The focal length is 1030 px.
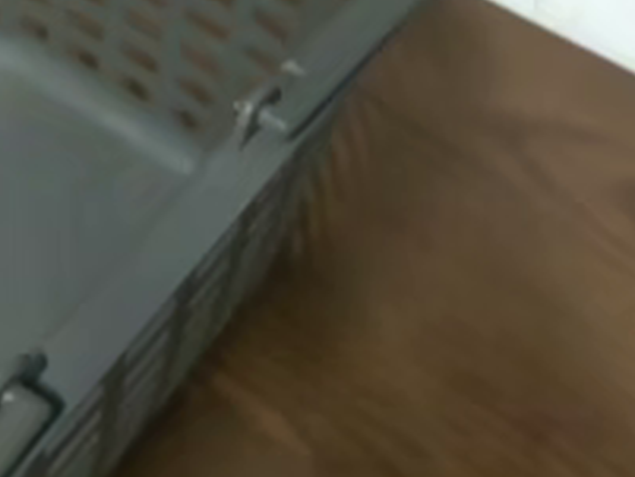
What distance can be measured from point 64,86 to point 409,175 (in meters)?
0.203

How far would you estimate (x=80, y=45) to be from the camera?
1.795 ft

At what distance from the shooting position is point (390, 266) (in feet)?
1.895

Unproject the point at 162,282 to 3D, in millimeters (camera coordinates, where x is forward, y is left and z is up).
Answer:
(233, 34, -9)

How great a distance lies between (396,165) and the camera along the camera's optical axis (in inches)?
24.18

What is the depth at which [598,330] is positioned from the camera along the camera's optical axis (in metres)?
0.573

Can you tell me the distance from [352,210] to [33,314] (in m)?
0.188

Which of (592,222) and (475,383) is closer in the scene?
(475,383)

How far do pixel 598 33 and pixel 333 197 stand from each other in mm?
229

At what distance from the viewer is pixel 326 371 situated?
1.765 feet

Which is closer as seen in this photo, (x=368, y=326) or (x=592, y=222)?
(x=368, y=326)

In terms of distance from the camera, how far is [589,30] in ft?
2.231

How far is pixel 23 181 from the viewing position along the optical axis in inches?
21.01

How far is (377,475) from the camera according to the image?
1.683ft

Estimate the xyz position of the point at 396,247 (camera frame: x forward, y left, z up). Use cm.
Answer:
(58.4, -4.6, -0.5)

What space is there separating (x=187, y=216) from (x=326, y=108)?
53mm

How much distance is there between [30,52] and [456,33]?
277 millimetres

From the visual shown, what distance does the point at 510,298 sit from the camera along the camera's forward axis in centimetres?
57.6

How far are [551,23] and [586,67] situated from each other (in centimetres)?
4.1

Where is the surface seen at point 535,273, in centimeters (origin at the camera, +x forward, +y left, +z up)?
(58.7, -12.6, -1.9)
